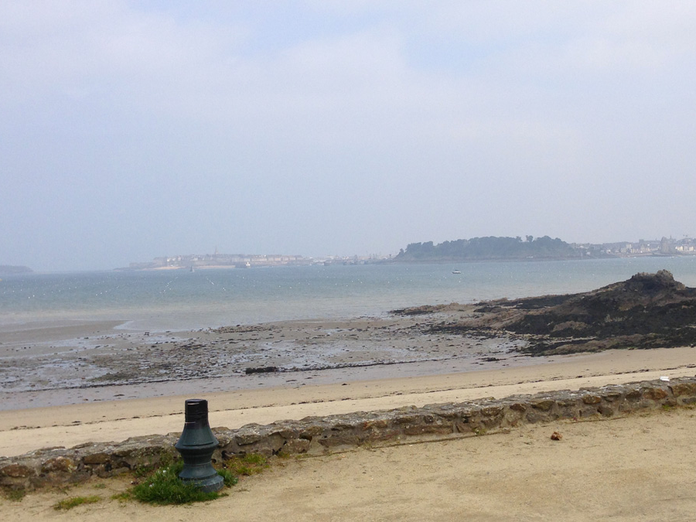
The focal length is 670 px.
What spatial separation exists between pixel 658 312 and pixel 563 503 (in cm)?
2406

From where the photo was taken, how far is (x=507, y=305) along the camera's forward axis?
41.9m

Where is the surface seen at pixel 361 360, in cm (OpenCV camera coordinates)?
(47, 346, 2331)

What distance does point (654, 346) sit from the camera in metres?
21.9

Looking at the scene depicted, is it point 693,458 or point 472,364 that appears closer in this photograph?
point 693,458

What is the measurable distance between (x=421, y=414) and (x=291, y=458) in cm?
166

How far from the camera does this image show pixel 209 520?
561cm

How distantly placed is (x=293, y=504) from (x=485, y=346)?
2052cm

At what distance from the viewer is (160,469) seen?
21.5 feet

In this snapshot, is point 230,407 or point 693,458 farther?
point 230,407

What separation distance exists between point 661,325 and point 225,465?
22.8 m

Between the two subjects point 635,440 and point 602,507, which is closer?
point 602,507

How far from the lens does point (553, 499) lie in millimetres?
5813

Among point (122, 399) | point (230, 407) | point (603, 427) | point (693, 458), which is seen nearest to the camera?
point (693, 458)

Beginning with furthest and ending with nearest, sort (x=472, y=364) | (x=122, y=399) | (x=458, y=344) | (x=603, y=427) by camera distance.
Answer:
(x=458, y=344) → (x=472, y=364) → (x=122, y=399) → (x=603, y=427)

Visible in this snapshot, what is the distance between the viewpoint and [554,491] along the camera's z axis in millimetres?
6007

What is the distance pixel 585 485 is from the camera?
6.11m

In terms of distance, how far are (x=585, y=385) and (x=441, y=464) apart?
6679 millimetres

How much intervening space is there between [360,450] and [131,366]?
1745cm

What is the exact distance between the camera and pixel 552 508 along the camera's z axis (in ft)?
18.3

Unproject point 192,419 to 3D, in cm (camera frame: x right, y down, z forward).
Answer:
(-141, 145, 618)

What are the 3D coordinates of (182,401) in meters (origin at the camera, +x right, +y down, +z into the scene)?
(-3.94, 3.35, 16.15)

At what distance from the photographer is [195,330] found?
35.8m
